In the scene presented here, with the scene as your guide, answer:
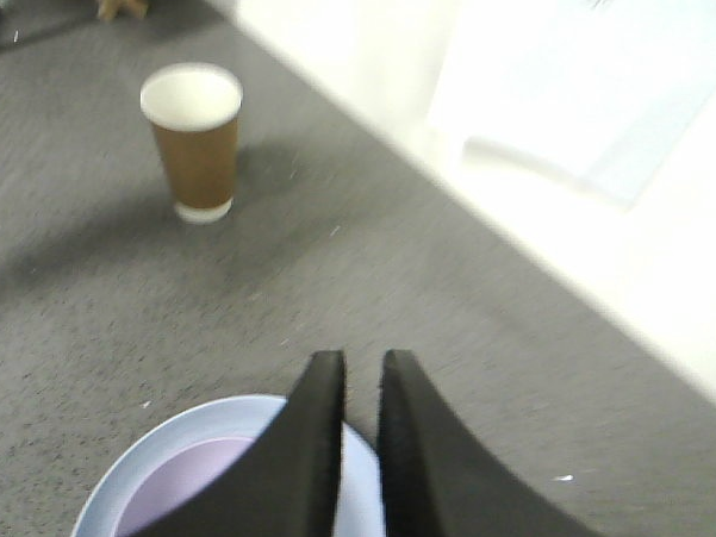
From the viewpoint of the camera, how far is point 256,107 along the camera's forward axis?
2.531 feet

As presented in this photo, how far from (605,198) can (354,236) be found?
25.8 cm

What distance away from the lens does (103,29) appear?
0.83 meters

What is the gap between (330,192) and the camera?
68.9 cm

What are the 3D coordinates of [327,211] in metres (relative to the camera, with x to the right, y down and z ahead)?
(-0.035, -0.065, 0.666)

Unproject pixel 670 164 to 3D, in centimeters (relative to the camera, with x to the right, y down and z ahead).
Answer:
(25.4, -8.5, 47.7)

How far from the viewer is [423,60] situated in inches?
24.26

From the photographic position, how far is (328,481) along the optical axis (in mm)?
73

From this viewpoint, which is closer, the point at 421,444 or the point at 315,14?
the point at 421,444

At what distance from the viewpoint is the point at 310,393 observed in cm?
9.6

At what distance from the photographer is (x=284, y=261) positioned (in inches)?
24.04

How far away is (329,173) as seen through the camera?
0.71 meters

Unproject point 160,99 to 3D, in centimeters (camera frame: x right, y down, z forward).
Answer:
(-19.1, -16.4, 57.3)

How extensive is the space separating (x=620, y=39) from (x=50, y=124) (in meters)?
0.61

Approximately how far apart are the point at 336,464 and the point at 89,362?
1.597 feet

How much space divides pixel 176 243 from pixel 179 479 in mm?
248

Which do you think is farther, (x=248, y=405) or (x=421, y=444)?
(x=248, y=405)

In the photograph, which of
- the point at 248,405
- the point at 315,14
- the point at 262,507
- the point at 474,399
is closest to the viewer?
the point at 262,507

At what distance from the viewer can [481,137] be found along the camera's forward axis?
21.94 inches

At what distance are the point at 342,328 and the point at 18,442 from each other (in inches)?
10.81

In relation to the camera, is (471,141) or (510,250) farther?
(510,250)

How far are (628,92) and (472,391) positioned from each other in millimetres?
285

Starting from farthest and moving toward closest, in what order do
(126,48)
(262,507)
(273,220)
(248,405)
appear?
(126,48)
(273,220)
(248,405)
(262,507)
